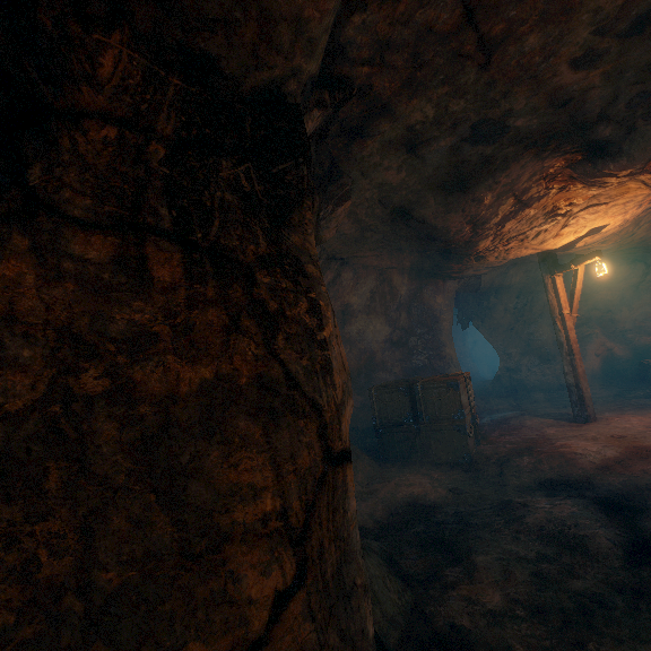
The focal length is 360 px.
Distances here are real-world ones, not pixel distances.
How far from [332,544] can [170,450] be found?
47.6 inches

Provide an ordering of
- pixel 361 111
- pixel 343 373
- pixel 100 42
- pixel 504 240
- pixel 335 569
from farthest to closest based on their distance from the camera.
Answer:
pixel 504 240 → pixel 361 111 → pixel 343 373 → pixel 335 569 → pixel 100 42

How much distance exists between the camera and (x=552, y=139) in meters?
5.23

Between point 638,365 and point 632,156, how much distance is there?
1457 cm

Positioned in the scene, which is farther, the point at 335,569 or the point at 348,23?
the point at 348,23

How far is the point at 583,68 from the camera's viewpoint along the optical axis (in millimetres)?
3961

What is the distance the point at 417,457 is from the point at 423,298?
6492 mm

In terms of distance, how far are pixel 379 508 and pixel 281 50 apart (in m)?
5.98

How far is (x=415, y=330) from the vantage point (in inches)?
533

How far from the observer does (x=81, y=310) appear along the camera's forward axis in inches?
82.3

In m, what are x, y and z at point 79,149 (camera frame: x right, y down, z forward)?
(-1.40, -1.00, 2.07)

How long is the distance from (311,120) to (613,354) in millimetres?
18377

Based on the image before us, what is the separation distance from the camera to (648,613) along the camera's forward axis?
2939 mm

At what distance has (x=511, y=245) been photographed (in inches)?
320

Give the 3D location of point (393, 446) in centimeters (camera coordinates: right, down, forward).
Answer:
(157, 276, 830)

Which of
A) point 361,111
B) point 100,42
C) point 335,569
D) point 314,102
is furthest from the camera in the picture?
point 361,111

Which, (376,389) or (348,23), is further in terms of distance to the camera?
(376,389)

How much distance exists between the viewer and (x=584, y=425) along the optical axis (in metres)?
9.02

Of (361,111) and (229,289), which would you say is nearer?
(229,289)

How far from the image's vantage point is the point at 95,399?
2.07 metres

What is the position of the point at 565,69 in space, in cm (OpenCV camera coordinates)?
(270, -288, 394)

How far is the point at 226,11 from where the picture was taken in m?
2.06

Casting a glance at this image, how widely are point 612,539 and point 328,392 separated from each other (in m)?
3.80
